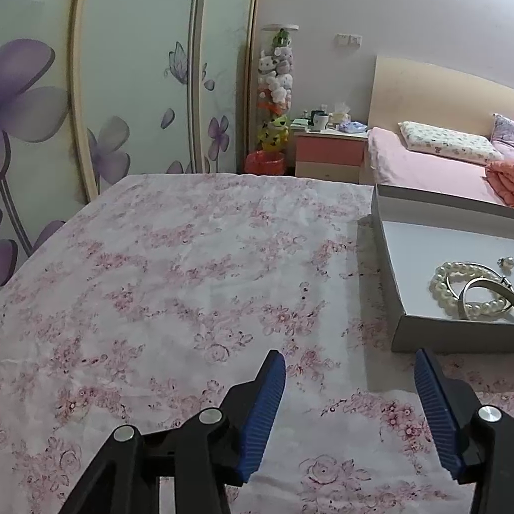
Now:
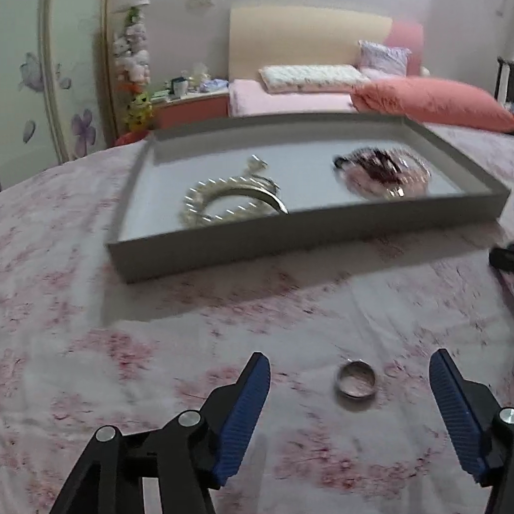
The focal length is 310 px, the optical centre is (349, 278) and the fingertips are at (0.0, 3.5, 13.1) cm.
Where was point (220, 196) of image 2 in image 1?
[472, 284]
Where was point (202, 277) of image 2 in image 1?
[469, 362]
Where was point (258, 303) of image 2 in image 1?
out of view
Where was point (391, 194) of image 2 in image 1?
out of view
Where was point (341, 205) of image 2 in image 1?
out of view
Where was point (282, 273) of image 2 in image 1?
out of view
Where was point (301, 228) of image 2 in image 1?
out of view
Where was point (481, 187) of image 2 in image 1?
out of view
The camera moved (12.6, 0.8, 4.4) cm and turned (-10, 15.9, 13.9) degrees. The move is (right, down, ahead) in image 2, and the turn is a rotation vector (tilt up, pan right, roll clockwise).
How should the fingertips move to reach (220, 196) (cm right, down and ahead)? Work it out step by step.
Match in image 1: (472, 284)
Lens distortion: too large to triangulate
Estimated depth ≈ 22.0 cm
Right of the camera ≈ -10.1 cm
Down from the camera ≈ -6.4 cm
From the fingertips = (right, down, depth) − fingertips = (-10.1, -6.4, 22.0) − (0.0, 3.5, 13.1) = (-10.1, -9.9, 8.9) cm
Between the fingers? no
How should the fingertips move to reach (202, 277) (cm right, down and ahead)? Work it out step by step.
Match in image 1: (469, 362)
Lens distortion: too large to triangulate
Estimated depth ≈ 18.0 cm
Right of the camera ≈ -9.3 cm
Down from the camera ≈ 0.0 cm
From the fingertips = (right, down, depth) − fingertips = (-9.3, 0.0, 18.0) − (0.0, 3.5, 13.1) = (-9.3, -3.5, 4.9) cm
Between the fingers? no
